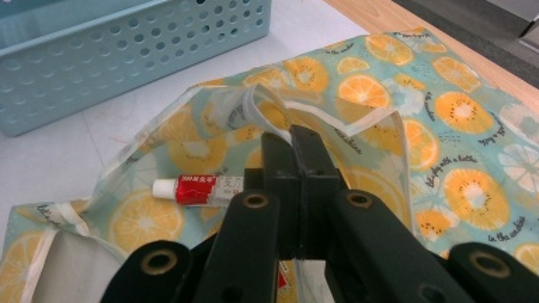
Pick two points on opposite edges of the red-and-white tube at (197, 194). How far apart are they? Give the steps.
True span: about 2.1 cm
Endpoints: (197, 176), (197, 205)
Span in the image = 205 - 176 = 29 px
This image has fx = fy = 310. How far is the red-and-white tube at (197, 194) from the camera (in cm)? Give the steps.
Distance = focal length * true span / span in the image = 310 * 2.1 / 29 = 22.4 cm
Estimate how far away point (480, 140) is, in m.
0.246
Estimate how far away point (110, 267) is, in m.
0.201
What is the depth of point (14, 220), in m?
0.193
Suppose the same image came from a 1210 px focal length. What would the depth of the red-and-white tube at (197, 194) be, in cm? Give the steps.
Distance = focal length * true span / span in the image = 1210 * 2.1 / 29 = 87.6 cm
